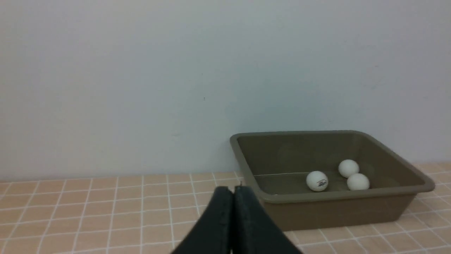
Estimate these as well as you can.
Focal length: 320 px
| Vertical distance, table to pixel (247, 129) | 9 centimetres |
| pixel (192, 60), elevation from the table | 24 centimetres |
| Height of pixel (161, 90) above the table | 18 centimetres |
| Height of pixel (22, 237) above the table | 0 centimetres |
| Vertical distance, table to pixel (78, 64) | 23 centimetres |
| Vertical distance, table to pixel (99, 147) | 6 centimetres |
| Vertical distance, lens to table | 36 centimetres |
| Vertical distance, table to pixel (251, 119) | 12 centimetres |
